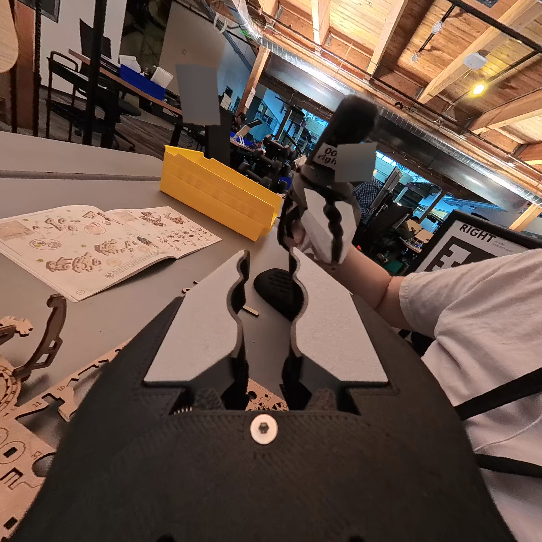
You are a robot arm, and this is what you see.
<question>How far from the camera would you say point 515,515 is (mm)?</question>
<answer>about 178 mm</answer>
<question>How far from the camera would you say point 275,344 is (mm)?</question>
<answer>about 304 mm</answer>
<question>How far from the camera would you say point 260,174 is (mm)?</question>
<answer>about 1198 mm</answer>
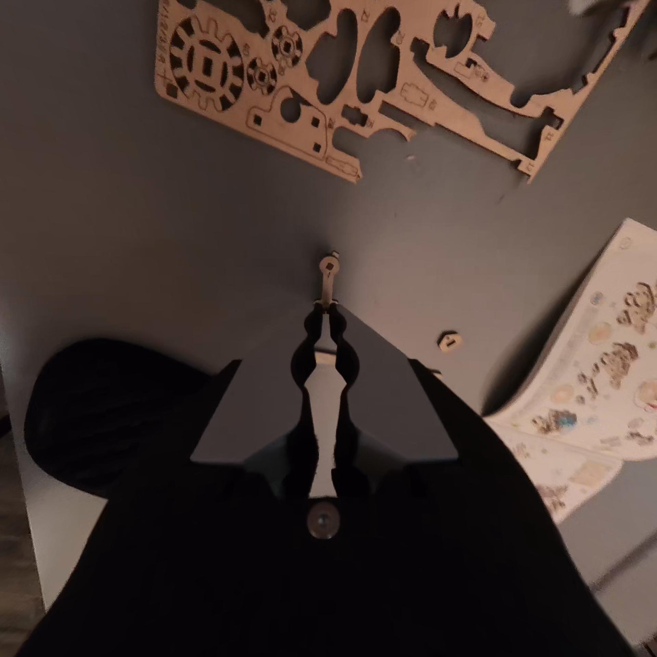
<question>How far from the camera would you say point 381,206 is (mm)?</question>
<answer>about 149 mm</answer>
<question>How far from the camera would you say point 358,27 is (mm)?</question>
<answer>about 113 mm</answer>
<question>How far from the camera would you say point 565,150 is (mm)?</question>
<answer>about 141 mm</answer>
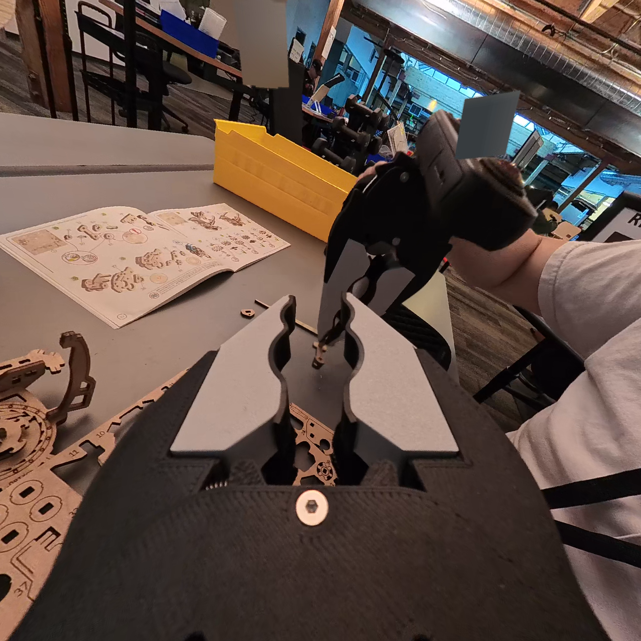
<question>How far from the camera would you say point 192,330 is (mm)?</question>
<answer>about 247 mm</answer>
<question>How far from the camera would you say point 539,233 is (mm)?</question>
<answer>about 3496 mm</answer>
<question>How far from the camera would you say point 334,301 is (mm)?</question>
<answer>about 229 mm</answer>
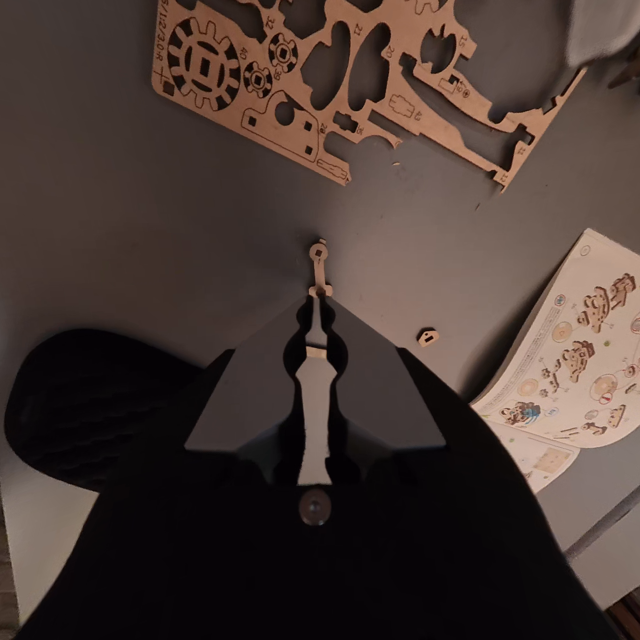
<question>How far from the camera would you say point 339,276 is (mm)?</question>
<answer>about 169 mm</answer>
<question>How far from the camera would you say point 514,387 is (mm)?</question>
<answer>about 194 mm</answer>
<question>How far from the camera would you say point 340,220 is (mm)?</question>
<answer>about 155 mm</answer>
